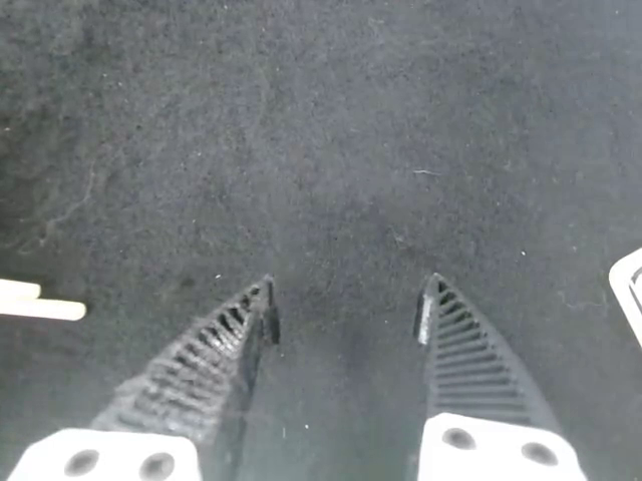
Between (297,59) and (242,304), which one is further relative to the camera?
(297,59)

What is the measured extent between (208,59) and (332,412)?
0.428 ft

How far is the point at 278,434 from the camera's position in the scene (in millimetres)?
152

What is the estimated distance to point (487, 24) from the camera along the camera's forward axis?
0.573 ft

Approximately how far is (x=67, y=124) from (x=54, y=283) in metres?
0.054

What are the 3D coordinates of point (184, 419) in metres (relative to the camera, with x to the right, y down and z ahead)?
(-0.024, 0.034, 0.083)

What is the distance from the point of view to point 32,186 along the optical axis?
0.500ft

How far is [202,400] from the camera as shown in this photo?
87mm

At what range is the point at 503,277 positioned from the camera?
0.165 meters

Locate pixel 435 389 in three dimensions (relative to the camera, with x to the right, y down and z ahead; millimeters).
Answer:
(24, 30, 89)

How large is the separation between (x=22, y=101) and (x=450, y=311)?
0.154 meters

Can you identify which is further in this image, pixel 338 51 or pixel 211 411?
pixel 338 51

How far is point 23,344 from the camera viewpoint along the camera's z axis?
0.147 meters

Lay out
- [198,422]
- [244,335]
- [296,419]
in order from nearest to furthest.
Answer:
[198,422], [244,335], [296,419]

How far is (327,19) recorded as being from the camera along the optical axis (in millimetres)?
169

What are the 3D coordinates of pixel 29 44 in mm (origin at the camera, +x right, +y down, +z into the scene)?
(-99, -66, 158)

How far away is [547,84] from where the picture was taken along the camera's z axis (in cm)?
17.4

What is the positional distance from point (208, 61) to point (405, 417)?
0.142 metres

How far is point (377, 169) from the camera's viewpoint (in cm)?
16.5

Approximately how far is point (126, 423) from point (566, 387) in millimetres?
148

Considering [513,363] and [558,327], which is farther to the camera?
[558,327]

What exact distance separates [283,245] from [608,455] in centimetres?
13.7

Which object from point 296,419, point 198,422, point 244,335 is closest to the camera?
point 198,422
